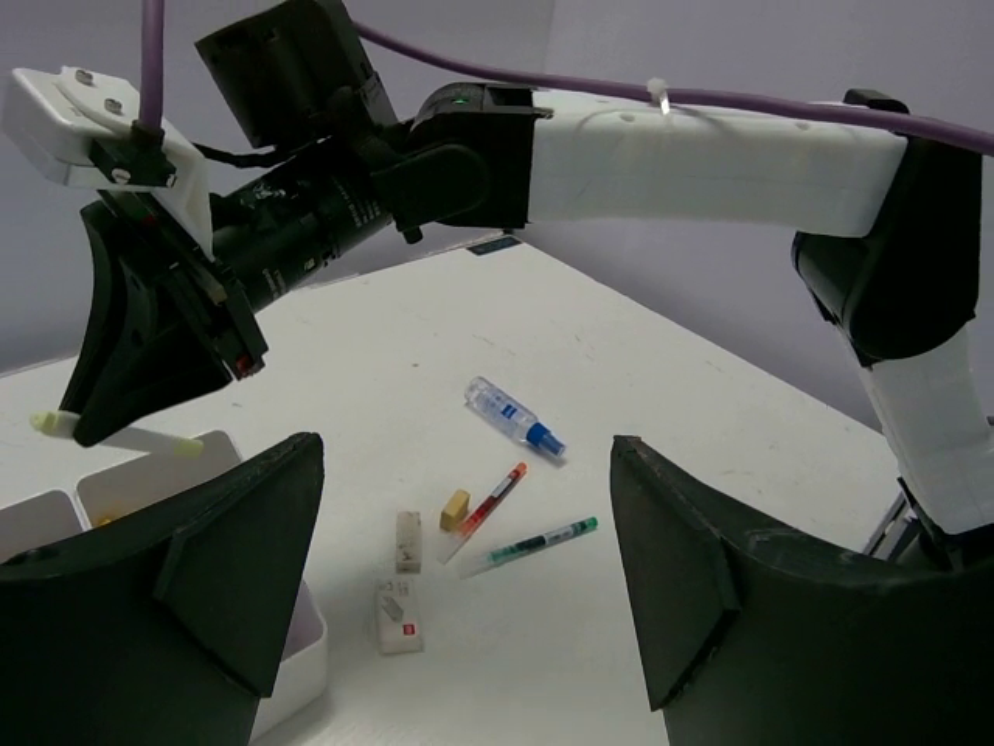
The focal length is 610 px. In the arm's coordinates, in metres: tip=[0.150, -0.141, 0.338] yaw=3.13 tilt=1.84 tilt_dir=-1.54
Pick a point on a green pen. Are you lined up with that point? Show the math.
Green pen: pixel (539, 543)
Where the gripper would land if it went straight down: below the picture
Offset right in the picture ≈ 0.100 m
Offset up in the picture ≈ 0.246 m
Picture right, in the arm's axes = (cos(yaw), sin(yaw)) = (cos(3.13), sin(3.13)) = (-1.000, 0.012)
Picture up, in the arm's axes = (-sin(yaw), cos(yaw)) = (-0.012, -1.000)
Move = offset right × picture right + offset up × picture up = 0.100 × (-1.000, 0.012) + 0.246 × (-0.012, -1.000) = (-0.103, -0.245) m
New position = tip + move = (0.150, -0.141) + (-0.103, -0.245) = (0.047, -0.386) m
Length of the move = √((-0.103)² + (-0.245)²) = 0.266 m
Lined up (within 0.02 m)? 0.266 ≥ 0.02, so no
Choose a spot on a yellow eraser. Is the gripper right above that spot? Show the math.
Yellow eraser: pixel (457, 505)
Where the gripper would land if it went straight down: below the picture
Offset right in the picture ≈ 0.024 m
Offset up in the picture ≈ 0.265 m
Picture right, in the arm's axes = (cos(yaw), sin(yaw)) = (cos(3.13), sin(3.13)) = (-1.000, 0.012)
Picture up, in the arm's axes = (-sin(yaw), cos(yaw)) = (-0.012, -1.000)
Move = offset right × picture right + offset up × picture up = 0.024 × (-1.000, 0.012) + 0.265 × (-0.012, -1.000) = (-0.027, -0.265) m
New position = tip + move = (0.150, -0.141) + (-0.027, -0.265) = (0.123, -0.406) m
Length of the move = √((-0.027)² + (-0.265)²) = 0.266 m
Lined up (within 0.02 m)? 0.266 ≥ 0.02, so no
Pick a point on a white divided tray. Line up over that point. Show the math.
White divided tray: pixel (126, 488)
Where the gripper would land if it went straight down: below the picture
Offset right in the picture ≈ -0.200 m
Offset up in the picture ≈ 0.167 m
Picture right, in the arm's axes = (cos(yaw), sin(yaw)) = (cos(3.13), sin(3.13)) = (-1.000, 0.012)
Picture up, in the arm's axes = (-sin(yaw), cos(yaw)) = (-0.012, -1.000)
Move = offset right × picture right + offset up × picture up = -0.200 × (-1.000, 0.012) + 0.167 × (-0.012, -1.000) = (0.198, -0.169) m
New position = tip + move = (0.150, -0.141) + (0.198, -0.169) = (0.348, -0.310) m
Length of the move = √(0.198² + (-0.169)²) = 0.260 m
Lined up before the move (within 0.02 m)? 0.260 ≥ 0.02, so no
